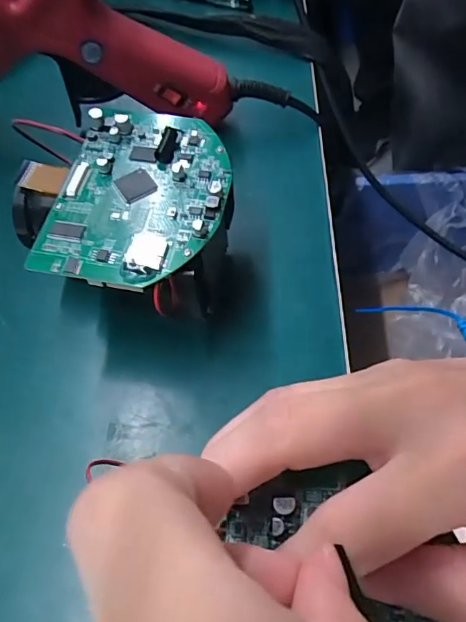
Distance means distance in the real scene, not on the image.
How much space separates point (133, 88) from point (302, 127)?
0.11m

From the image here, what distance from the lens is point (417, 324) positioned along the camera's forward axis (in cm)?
88.0

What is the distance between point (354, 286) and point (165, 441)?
905 mm

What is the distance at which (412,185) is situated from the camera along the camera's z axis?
2.820 feet

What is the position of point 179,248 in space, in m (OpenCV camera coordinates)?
(-0.021, -0.024, 0.194)

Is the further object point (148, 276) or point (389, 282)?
point (389, 282)

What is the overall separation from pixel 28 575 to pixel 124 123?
0.644 ft

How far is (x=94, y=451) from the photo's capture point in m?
0.23

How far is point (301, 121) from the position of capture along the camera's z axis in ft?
1.02

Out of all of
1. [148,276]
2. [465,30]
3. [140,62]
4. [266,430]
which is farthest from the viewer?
[465,30]

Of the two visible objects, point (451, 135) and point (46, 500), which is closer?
point (46, 500)

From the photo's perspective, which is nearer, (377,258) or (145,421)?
(145,421)

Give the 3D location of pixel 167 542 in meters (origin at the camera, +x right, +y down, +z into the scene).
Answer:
(-0.008, 0.030, 0.064)

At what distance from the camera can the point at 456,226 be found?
2.826 feet

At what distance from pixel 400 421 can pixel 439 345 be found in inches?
29.36

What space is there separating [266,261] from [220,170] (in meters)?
0.07

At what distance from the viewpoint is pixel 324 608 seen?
9.5 cm

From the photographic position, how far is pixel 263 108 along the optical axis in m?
0.31

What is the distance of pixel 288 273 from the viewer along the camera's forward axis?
0.27 metres

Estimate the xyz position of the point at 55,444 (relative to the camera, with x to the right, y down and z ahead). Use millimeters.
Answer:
(-82, 62, 229)

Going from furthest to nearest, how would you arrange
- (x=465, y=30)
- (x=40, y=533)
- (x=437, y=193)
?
1. (x=437, y=193)
2. (x=465, y=30)
3. (x=40, y=533)

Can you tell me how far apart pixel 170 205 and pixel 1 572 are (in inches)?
6.55

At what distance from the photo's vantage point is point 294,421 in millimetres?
124
